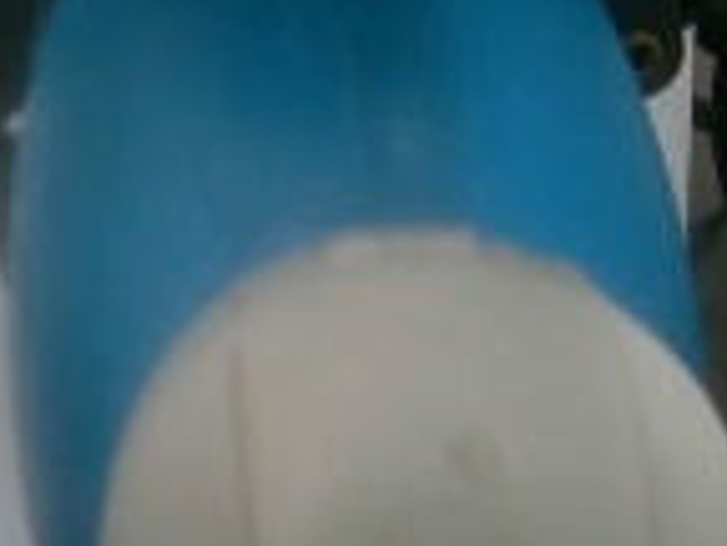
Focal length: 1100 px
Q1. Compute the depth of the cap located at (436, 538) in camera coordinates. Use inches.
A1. The cap located at (436, 538) sits about 1.7 in away.

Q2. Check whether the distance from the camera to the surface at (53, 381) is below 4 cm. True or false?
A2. False.

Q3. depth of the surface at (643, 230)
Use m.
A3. About 0.067 m from the camera.

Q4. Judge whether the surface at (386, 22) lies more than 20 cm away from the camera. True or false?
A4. False.

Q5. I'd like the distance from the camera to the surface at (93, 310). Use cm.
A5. It's about 6.1 cm away.

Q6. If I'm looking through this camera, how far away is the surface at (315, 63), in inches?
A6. Somewhere near 2.9 in.

